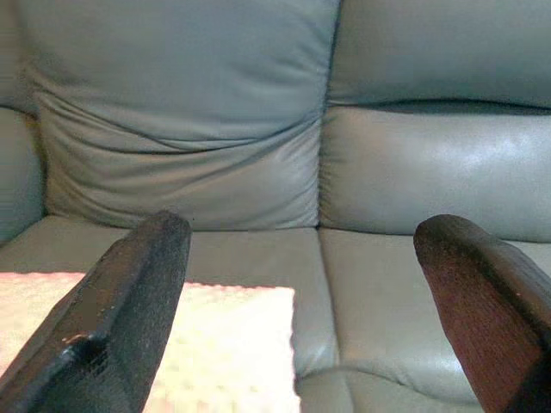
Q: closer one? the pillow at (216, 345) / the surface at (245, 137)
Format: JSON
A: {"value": "pillow at (216, 345)"}
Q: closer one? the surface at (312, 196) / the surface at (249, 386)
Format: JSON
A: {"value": "surface at (249, 386)"}
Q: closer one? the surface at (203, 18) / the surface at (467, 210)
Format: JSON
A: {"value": "surface at (203, 18)"}
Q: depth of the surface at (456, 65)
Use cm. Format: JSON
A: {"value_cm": 56.3}
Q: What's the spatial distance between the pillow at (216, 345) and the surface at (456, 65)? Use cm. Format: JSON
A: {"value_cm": 55.3}
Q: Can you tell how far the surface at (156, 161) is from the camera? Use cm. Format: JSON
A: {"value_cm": 56.5}
